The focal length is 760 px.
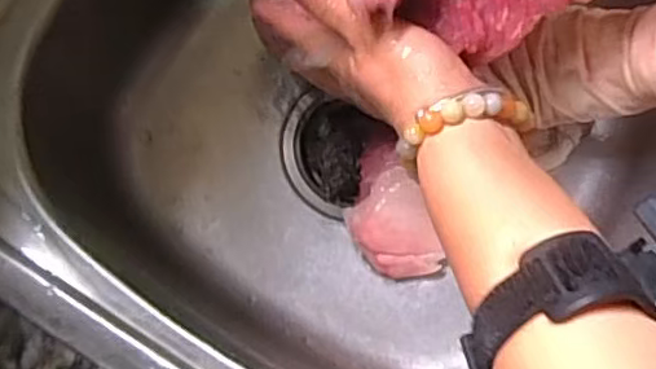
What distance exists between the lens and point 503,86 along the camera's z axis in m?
0.439

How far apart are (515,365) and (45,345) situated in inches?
9.26

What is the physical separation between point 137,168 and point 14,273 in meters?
0.154

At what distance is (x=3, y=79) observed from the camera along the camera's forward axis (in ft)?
1.339

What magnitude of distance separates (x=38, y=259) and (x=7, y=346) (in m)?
0.044

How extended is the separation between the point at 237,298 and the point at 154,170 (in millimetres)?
107

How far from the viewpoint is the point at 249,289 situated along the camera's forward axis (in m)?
0.522

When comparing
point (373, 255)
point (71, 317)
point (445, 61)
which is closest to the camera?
point (445, 61)

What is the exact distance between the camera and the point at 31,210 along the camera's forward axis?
0.399 m

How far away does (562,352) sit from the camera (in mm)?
263

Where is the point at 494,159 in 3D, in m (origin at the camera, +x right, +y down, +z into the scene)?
(0.071, -0.011, 0.321)

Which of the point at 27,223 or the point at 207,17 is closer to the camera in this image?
the point at 27,223

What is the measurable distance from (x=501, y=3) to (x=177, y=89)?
0.867ft

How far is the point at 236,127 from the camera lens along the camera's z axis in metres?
0.555

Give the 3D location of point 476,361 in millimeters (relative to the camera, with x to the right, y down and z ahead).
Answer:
(59, 70, 304)

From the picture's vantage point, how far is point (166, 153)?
0.540m

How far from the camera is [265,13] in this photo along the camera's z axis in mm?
424

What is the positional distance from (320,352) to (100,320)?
171 mm

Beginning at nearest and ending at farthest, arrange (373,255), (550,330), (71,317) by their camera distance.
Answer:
(550,330) → (71,317) → (373,255)

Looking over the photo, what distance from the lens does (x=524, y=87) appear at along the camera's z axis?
43.8 centimetres

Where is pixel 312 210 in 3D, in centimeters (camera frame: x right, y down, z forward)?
(-1.1, 1.8, 54.5)

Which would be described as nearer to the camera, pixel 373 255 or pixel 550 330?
pixel 550 330

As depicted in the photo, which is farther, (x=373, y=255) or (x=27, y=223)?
(x=373, y=255)
